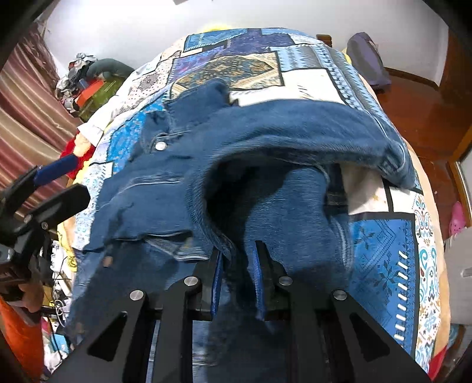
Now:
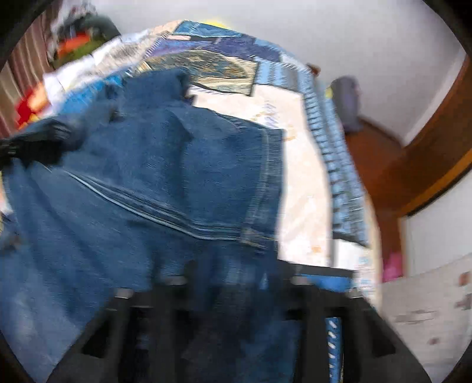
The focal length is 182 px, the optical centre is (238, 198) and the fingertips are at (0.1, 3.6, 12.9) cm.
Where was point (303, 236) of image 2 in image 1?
[362, 189]
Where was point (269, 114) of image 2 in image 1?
[305, 96]
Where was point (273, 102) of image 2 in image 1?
[304, 84]
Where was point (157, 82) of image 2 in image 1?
[200, 98]
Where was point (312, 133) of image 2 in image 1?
[345, 102]
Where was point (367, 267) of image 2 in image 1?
[422, 210]
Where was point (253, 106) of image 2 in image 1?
[290, 93]
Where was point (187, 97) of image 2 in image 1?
[231, 103]
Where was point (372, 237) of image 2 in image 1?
[421, 183]
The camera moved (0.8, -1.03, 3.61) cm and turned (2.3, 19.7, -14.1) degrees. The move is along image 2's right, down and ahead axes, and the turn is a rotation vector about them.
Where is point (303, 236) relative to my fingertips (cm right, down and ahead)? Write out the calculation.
Same point in image 1: (362, 189)
Lens distortion: too large to triangulate
Depth ≈ 13.9 cm
Right of the camera ≈ 5.3 cm
Down from the camera ≈ 3.1 cm
From the fingertips = (right, down, depth) − fingertips = (5.3, 3.1, 13.9) − (0.1, 3.6, 12.9) = (5.2, -0.5, 1.0) cm
Between the fingers? no
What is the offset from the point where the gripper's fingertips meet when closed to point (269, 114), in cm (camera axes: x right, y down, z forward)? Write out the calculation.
Same point in image 1: (305, 96)
Lens distortion: too large to triangulate
Depth ≈ 21.1 cm
Right of the camera ≈ 3.9 cm
Down from the camera ≈ -10.8 cm
From the fingertips = (right, down, depth) − fingertips = (3.9, -10.8, 21.1) − (0.1, 3.6, 12.9) = (3.8, -14.4, 8.2) cm
Between the fingers? no
